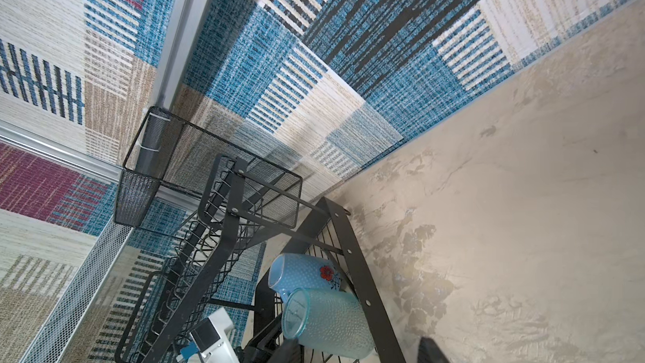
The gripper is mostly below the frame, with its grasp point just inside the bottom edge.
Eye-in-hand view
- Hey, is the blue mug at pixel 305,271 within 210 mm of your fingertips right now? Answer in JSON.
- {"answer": false}
